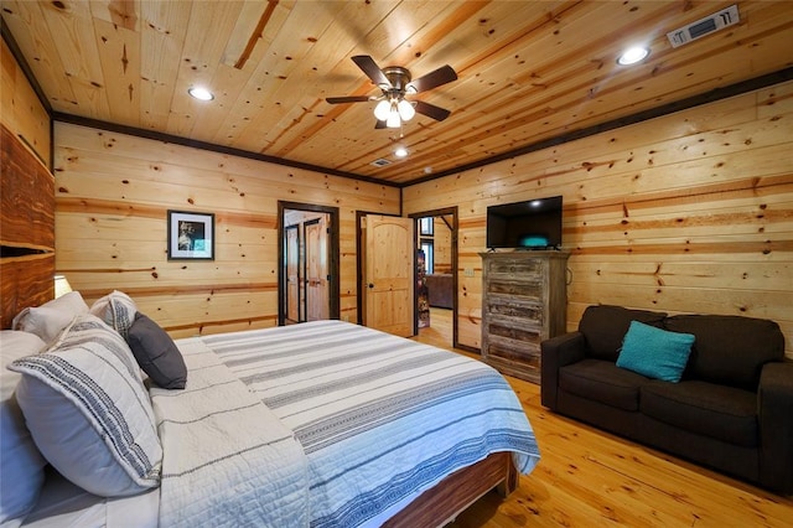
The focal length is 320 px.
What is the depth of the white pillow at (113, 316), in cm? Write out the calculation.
Edge pixels: (96, 300), (131, 325)
Real span: about 21.2 cm
Span in the image = sqrt((131 - 96)^2 + (325 - 300)^2) = 43 px
Distance from the camera = focal length * real span / span in the image = 320 * 21.2 / 43 = 157.8 cm
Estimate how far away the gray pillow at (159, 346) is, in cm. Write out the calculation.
Edge pixels: (136, 312), (184, 389)
Real span: about 41.3 cm
Span in the image = sqrt((184 - 136)^2 + (389 - 312)^2) = 91 px
Distance from the camera = focal length * real span / span in the image = 320 * 41.3 / 91 = 145.2 cm
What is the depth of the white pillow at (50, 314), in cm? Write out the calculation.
Edge pixels: (12, 328), (88, 308)
Real span: about 37.5 cm
Span in the image = sqrt((88 - 12)^2 + (328 - 308)^2) = 79 px
Distance from the camera = focal length * real span / span in the image = 320 * 37.5 / 79 = 151.9 cm
